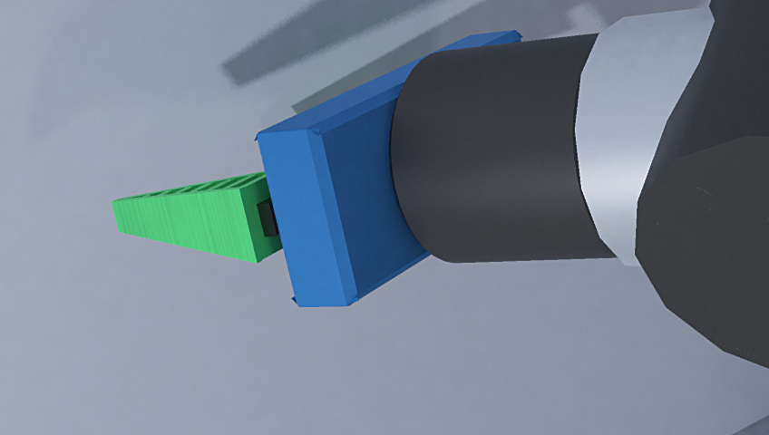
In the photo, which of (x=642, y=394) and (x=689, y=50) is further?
(x=642, y=394)

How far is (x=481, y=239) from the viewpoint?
0.58 meters

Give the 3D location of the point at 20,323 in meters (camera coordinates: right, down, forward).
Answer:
(-0.146, 0.043, 0.732)

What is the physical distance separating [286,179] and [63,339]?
21.5cm

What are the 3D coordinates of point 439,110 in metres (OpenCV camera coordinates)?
(0.017, -0.034, 0.572)

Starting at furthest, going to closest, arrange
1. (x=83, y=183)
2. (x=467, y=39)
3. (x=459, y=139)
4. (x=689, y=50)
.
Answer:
(x=83, y=183) → (x=467, y=39) → (x=459, y=139) → (x=689, y=50)

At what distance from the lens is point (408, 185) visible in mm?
578

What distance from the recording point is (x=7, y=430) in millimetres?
762

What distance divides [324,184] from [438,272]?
0.25 metres

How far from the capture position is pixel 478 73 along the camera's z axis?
0.57m

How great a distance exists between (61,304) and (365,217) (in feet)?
0.68

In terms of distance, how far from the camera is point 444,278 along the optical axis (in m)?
0.80

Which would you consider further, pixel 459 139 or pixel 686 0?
pixel 686 0

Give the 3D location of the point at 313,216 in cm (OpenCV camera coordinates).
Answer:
(-2.2, 0.0, 56.3)

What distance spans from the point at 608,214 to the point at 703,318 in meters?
0.04

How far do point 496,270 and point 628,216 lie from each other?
27.7 cm

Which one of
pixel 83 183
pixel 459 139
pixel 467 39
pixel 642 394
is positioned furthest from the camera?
pixel 642 394

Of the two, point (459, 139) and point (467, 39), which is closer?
point (459, 139)

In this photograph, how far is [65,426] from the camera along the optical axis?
2.534 feet

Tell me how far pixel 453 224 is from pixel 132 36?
0.541ft

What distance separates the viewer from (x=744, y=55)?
1.624 ft

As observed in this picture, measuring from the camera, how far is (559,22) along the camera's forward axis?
743 mm

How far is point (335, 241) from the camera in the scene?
563mm
